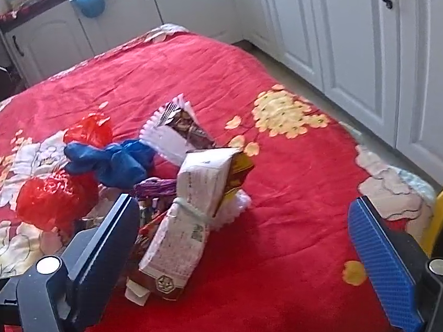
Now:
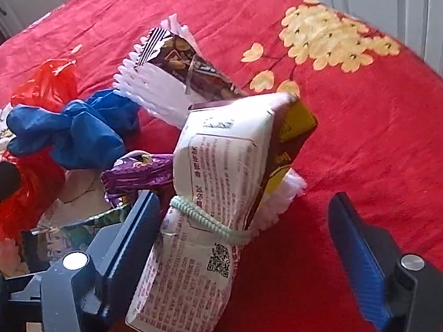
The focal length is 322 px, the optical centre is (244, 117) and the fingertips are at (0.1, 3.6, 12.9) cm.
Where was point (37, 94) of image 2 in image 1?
[85, 136]
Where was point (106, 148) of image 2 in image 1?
[134, 175]
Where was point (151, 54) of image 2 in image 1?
[167, 120]
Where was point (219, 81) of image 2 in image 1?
[206, 140]
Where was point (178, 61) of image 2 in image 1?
[183, 125]
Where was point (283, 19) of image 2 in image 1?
[255, 100]
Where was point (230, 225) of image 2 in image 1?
[205, 213]
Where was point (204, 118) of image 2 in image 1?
[195, 157]
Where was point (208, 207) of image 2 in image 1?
[194, 204]
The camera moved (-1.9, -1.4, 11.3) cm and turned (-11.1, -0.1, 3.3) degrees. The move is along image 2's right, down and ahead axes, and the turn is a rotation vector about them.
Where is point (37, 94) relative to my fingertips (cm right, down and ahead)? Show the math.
Match in image 1: (85, 136)
Lens distortion: too large to triangulate
Estimated depth ≈ 19.5 cm
Right of the camera ≈ -14.7 cm
Down from the camera ≈ -1.7 cm
From the fingertips = (right, down, depth) - fingertips = (-14.7, -1.7, 19.5) - (0.1, 3.6, 12.9) = (-14.8, -5.3, 6.6) cm
Between the fingers? no
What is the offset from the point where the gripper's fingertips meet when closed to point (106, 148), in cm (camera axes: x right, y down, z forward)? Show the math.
Match in image 1: (134, 175)
Lens distortion: too large to triangulate
Estimated depth ≈ 16.7 cm
Right of the camera ≈ -7.7 cm
Down from the camera ≈ 1.7 cm
From the fingertips = (right, down, depth) - fingertips = (-7.7, 1.7, 16.7) - (0.1, 3.6, 12.9) = (-7.8, -1.9, 3.8) cm
Between the fingers? no
